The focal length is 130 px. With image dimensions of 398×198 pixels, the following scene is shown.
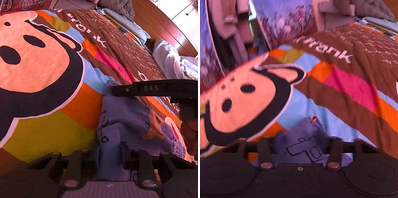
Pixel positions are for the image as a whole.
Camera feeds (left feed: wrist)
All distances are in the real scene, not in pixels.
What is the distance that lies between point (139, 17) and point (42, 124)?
1.807 metres

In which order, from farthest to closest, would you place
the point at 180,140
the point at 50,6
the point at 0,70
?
the point at 50,6
the point at 180,140
the point at 0,70

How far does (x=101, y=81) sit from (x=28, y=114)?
186mm

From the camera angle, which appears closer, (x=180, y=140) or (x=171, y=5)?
(x=180, y=140)

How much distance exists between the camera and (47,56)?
206 mm

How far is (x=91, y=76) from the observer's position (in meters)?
0.269

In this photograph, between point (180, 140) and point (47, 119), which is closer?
point (47, 119)

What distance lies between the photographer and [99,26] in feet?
2.185

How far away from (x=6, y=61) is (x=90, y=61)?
0.203 m

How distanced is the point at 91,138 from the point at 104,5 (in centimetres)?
137.0

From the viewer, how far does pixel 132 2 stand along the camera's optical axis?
53.18 inches

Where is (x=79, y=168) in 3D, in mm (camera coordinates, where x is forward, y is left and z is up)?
(70, 12, -40)

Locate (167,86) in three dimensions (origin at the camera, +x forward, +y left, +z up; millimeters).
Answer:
(136, -76, 16)

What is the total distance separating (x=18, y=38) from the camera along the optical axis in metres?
0.178

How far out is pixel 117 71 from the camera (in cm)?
36.5

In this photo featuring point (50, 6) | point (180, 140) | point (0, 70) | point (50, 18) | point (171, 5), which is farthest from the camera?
point (171, 5)

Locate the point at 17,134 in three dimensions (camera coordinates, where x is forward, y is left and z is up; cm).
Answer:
(10.4, 7.7, -3.0)

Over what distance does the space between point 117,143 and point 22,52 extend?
0.612 ft

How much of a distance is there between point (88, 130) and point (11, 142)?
0.101 meters

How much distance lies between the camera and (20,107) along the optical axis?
12.3 centimetres

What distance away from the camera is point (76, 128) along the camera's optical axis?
162 mm

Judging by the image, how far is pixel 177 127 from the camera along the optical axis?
1.397 feet

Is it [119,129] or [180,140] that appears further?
[180,140]
